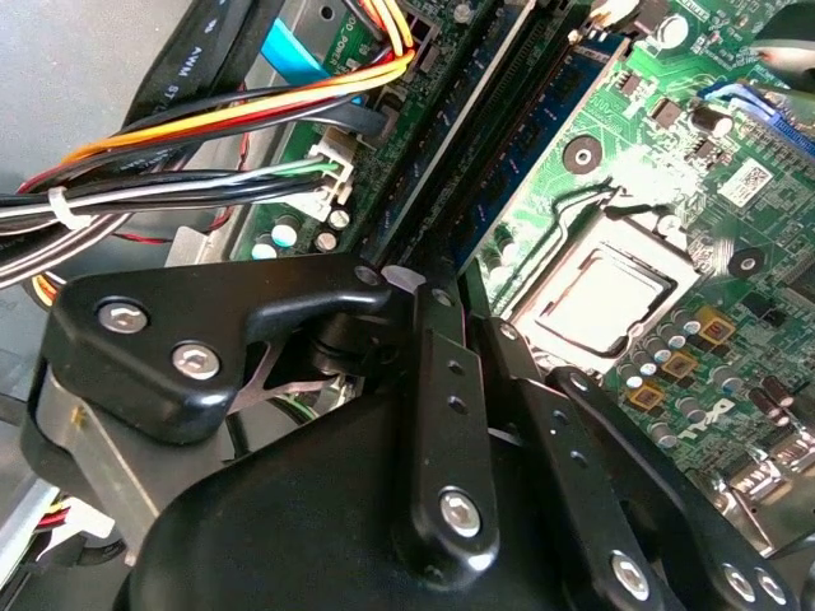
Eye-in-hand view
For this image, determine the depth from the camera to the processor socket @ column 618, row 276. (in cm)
17.1 cm
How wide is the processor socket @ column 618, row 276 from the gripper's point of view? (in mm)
54 mm
